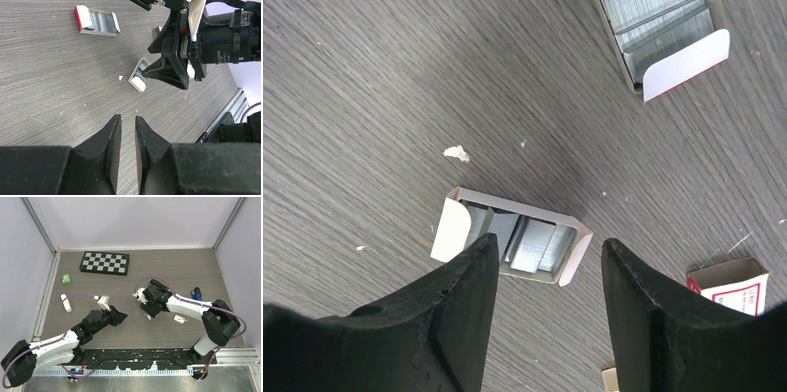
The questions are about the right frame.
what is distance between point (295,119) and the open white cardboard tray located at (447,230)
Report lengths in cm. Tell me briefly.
Estimated: 6.8 centimeters.
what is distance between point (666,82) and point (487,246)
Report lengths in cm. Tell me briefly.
Estimated: 8.8 centimeters.
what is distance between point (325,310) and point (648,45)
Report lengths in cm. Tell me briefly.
Estimated: 18.5 centimeters.
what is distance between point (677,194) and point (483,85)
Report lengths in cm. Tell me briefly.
Estimated: 10.2 centimeters.
